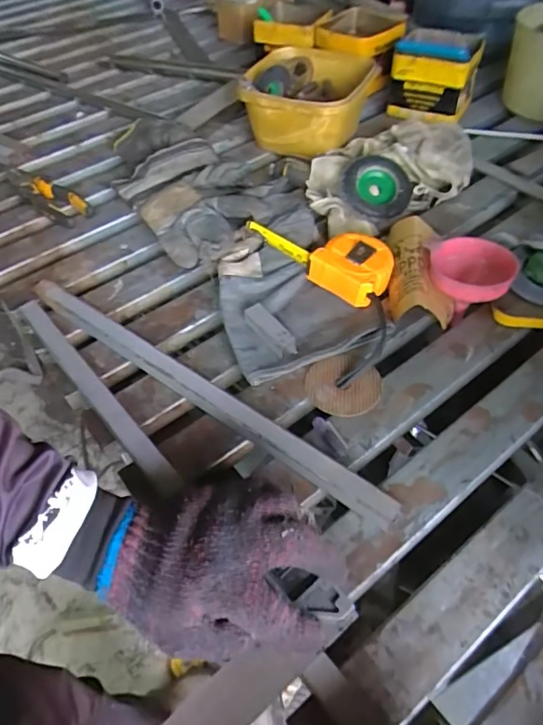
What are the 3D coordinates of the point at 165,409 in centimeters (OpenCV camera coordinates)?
(-10.1, 4.5, 48.6)

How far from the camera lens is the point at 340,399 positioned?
18.91 inches

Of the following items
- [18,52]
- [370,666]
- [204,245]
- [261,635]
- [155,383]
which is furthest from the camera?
[18,52]

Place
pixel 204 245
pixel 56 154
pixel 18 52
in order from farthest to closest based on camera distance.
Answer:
pixel 18 52 > pixel 56 154 > pixel 204 245

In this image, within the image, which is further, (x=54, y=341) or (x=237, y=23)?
(x=237, y=23)

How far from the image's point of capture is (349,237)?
56.3 cm

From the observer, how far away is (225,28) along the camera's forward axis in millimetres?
1056

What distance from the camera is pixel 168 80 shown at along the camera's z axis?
3.032 ft

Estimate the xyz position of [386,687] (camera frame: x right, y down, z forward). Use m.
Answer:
(0.076, 0.214, 0.338)

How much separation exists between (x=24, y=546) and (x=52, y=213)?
1.608 ft

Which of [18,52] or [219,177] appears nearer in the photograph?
[219,177]

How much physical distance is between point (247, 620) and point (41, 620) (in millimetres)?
1078

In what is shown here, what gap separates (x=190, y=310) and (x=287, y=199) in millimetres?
174

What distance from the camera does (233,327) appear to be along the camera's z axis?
53.0 cm

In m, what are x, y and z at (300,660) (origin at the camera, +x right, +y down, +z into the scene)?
(0.018, 0.190, 0.327)

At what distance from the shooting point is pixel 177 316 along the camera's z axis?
1.845 feet

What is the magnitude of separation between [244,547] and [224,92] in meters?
0.76

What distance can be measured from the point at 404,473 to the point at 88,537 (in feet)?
0.82

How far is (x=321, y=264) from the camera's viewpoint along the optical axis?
21.59 inches

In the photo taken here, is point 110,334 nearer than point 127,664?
Yes

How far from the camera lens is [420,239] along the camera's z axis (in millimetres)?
560

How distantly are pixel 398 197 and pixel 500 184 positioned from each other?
0.15 m

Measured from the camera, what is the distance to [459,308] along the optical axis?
54.7cm
